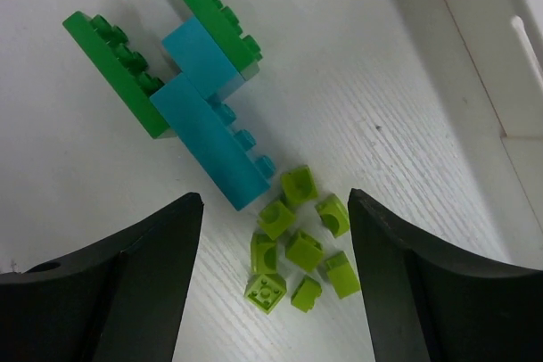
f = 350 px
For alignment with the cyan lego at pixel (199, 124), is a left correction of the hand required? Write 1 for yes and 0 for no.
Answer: 1
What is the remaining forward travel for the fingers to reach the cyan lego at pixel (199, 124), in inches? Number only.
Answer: 1.0
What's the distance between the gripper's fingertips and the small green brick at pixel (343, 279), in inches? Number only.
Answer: 2.5
